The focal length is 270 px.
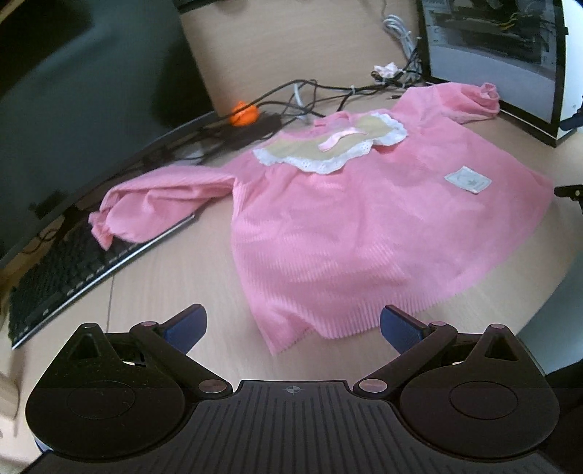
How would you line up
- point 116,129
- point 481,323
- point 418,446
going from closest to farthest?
1. point 418,446
2. point 481,323
3. point 116,129

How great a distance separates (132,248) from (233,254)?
158mm

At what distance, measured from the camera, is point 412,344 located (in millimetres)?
101

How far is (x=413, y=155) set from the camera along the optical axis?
328mm

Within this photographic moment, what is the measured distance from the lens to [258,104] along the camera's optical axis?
49.4 centimetres

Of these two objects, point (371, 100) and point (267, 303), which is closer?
point (267, 303)

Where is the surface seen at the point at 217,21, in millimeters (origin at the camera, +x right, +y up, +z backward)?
(-143, 419, -383)

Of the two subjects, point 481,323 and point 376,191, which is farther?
point 376,191

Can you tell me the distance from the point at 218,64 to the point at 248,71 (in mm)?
65

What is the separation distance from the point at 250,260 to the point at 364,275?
11.4cm

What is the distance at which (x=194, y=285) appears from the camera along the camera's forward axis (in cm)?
29.0

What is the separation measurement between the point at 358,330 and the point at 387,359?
3.4 centimetres

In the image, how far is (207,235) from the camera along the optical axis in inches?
13.34

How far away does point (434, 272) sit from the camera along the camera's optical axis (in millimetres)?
213

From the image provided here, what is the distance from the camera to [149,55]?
11.71 inches

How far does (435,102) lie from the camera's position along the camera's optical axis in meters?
0.393

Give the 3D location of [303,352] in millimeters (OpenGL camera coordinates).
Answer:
(9, -90, -210)

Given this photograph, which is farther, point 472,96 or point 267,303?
point 472,96

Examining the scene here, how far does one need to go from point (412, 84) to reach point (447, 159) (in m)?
0.370

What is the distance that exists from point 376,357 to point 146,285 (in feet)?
0.905

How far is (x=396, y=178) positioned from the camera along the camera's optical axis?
295 mm

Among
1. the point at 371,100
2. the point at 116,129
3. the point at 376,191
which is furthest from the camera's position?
the point at 371,100

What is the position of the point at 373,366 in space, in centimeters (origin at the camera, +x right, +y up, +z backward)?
(6.1, -9.4, -18.5)
